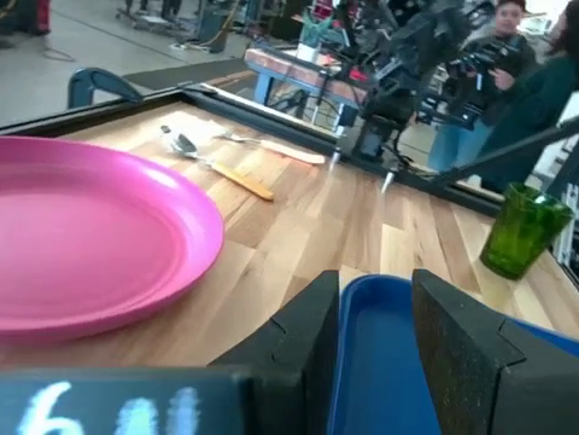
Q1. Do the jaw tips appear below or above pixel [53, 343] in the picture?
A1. above

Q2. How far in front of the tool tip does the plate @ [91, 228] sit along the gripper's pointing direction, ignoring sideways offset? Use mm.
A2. about 223mm

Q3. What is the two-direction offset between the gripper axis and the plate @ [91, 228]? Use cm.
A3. left 23.6cm, then down 6.9cm

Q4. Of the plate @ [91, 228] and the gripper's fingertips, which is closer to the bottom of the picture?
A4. the gripper's fingertips

